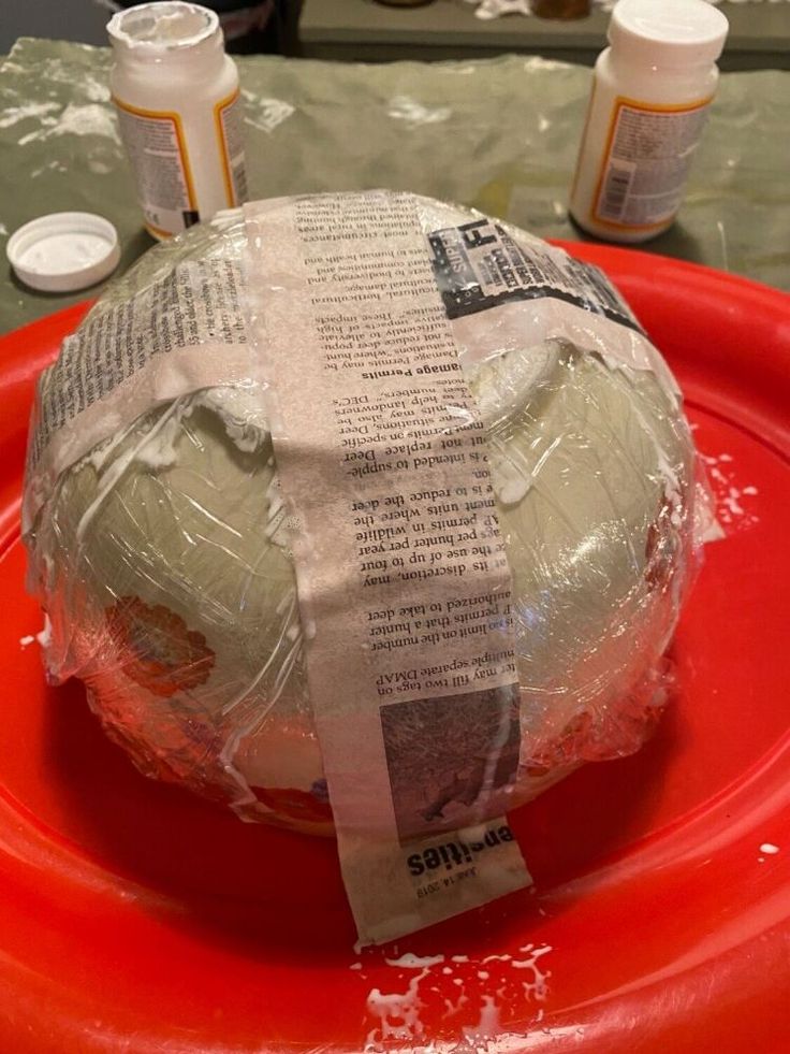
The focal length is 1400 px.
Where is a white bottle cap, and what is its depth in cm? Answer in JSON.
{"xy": [63, 251], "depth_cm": 71.5}
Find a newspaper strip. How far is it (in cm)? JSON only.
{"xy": [390, 553], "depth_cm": 41.4}
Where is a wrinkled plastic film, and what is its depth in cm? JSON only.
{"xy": [235, 537], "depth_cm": 42.2}
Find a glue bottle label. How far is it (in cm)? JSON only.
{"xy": [159, 168], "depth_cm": 65.2}
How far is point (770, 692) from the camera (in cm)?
51.4
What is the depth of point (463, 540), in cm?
41.7
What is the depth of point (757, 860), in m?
0.47
